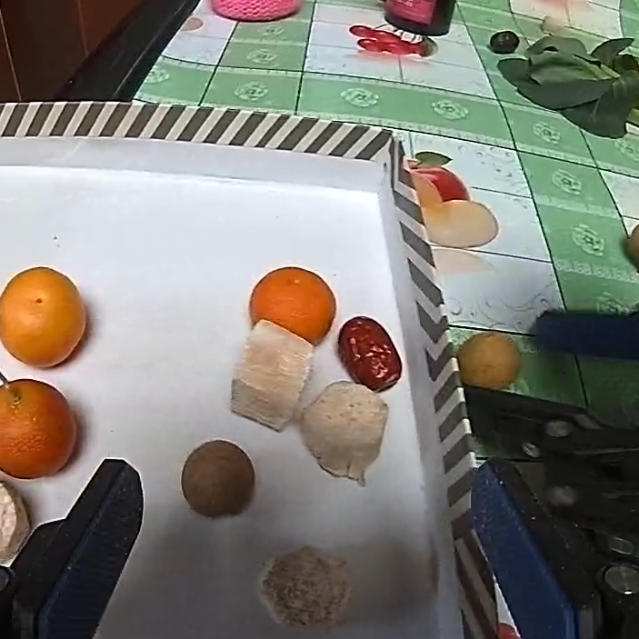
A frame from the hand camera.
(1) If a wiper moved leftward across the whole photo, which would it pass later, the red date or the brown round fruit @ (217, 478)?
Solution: The brown round fruit.
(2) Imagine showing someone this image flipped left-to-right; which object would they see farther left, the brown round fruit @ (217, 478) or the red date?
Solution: The red date.
